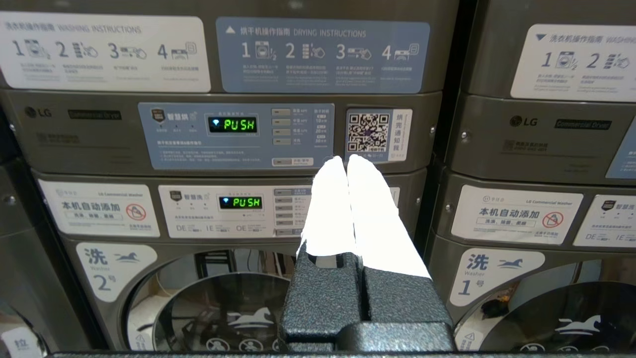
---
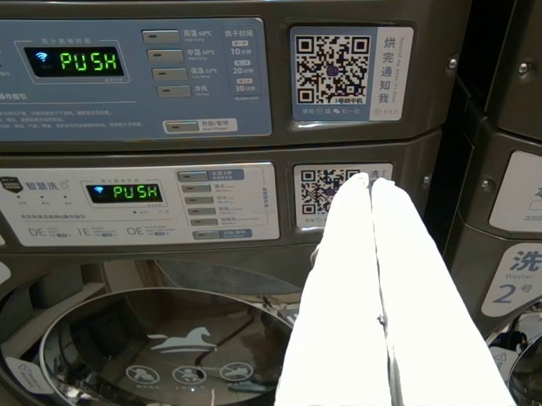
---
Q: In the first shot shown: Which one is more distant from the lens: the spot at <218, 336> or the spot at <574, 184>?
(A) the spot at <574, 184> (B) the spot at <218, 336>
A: (B) the spot at <218, 336>
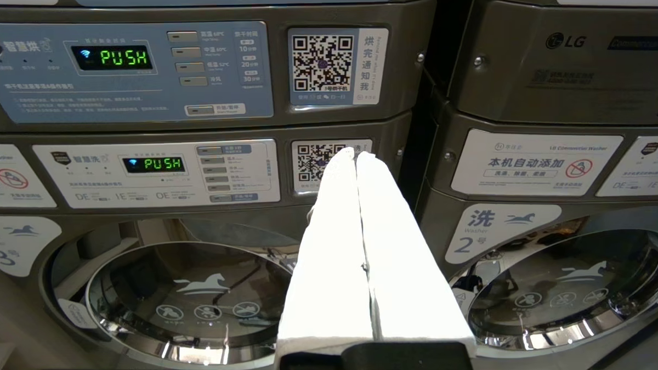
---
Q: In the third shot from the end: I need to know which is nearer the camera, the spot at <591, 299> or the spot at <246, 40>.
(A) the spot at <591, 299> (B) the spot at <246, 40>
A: (B) the spot at <246, 40>
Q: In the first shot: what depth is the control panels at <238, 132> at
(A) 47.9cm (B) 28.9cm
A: (A) 47.9cm
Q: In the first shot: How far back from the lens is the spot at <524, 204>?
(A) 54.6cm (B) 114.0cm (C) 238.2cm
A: (A) 54.6cm
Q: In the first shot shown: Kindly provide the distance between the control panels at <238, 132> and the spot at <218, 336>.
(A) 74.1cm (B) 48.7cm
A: (B) 48.7cm
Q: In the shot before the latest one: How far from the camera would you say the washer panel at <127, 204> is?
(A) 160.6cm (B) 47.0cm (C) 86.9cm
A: (B) 47.0cm
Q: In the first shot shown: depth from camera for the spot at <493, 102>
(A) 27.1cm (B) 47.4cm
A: (B) 47.4cm
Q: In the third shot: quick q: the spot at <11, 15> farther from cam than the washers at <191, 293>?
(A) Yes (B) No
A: (B) No
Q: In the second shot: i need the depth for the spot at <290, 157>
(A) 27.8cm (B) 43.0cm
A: (B) 43.0cm
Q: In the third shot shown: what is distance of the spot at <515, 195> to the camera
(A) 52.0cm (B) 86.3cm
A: (A) 52.0cm
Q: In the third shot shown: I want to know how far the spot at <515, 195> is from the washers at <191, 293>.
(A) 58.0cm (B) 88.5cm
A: (A) 58.0cm
